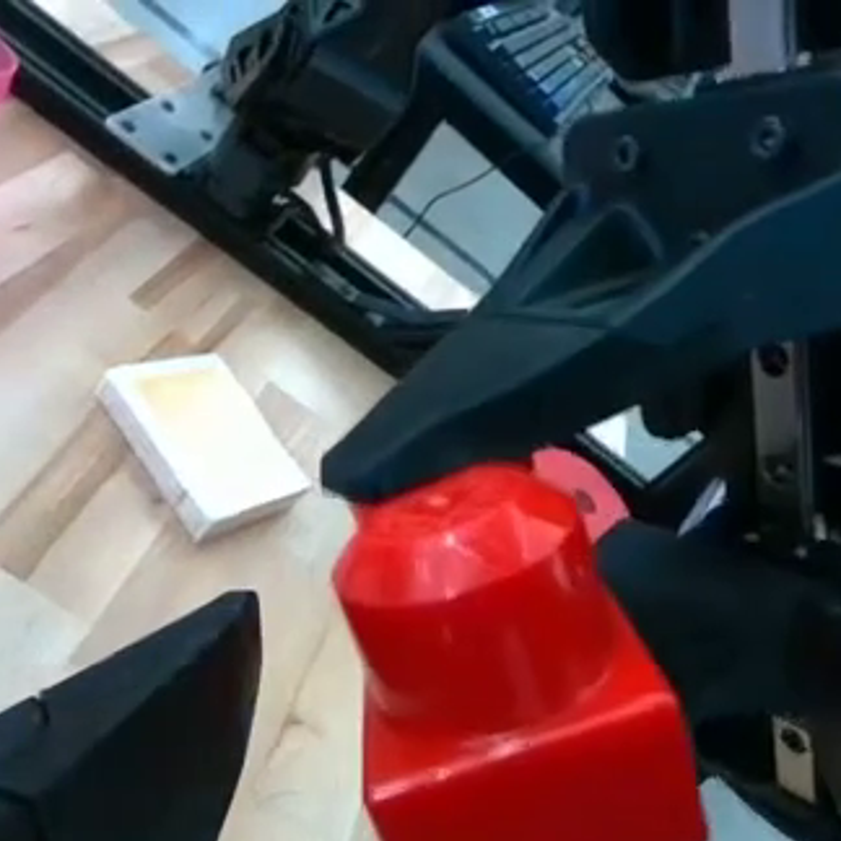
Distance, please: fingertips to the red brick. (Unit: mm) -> Right now, the red brick is 33mm from the gripper tips.
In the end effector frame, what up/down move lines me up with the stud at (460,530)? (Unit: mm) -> In the end effector frame, the vertical misalignment between the approach axis and the stud is 23mm up.
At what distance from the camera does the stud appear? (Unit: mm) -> The stud lies at roughly 79mm from the camera.
